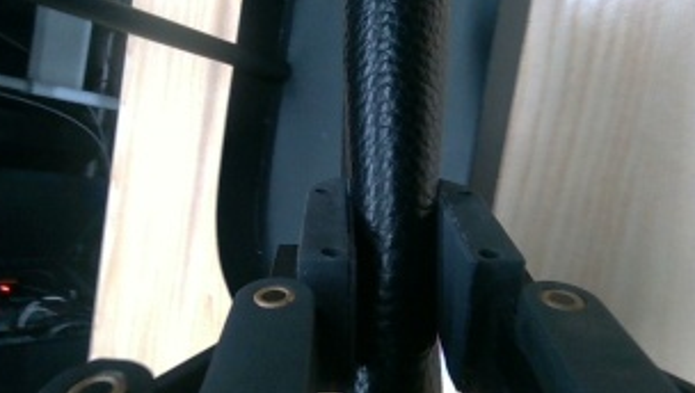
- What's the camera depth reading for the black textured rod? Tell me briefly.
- Roughly 0.094 m from the viewpoint.
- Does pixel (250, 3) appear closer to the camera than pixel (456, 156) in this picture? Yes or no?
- No.
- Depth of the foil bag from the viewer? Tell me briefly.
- I can't see the foil bag here.
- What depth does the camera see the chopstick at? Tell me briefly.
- I can't spot any chopstick.
